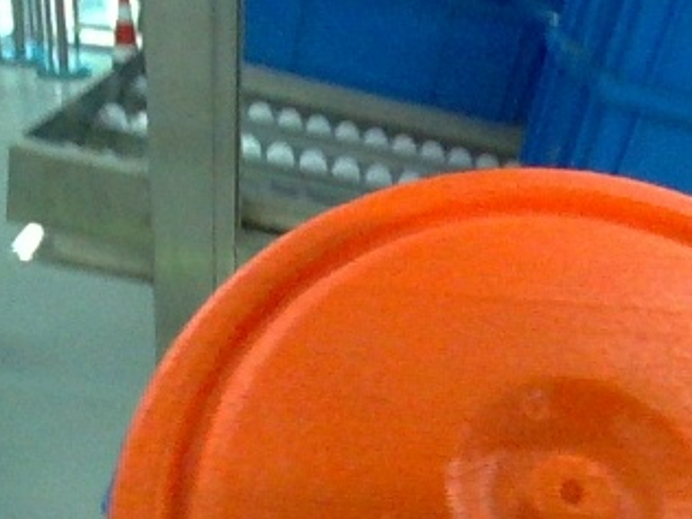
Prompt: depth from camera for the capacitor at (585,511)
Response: 2.7in.

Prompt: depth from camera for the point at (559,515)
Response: 2.7in.

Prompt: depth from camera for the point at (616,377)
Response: 2.9in.

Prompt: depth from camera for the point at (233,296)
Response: 3.0in.

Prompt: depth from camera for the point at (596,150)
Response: 30.5in.

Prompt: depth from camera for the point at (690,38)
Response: 29.1in.

